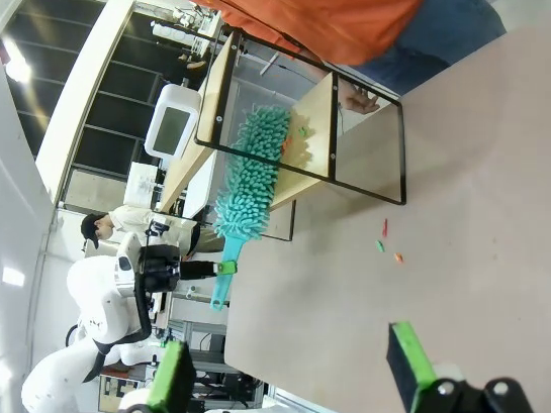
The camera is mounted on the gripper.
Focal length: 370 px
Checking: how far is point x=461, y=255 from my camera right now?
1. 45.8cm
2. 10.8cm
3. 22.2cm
1

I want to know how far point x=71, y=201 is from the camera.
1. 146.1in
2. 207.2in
2

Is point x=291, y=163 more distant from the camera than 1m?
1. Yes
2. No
2

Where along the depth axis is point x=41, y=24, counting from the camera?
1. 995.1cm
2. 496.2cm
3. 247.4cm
2

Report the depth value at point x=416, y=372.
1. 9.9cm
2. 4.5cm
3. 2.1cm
1

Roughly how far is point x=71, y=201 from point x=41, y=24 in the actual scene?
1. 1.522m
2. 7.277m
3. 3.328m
3

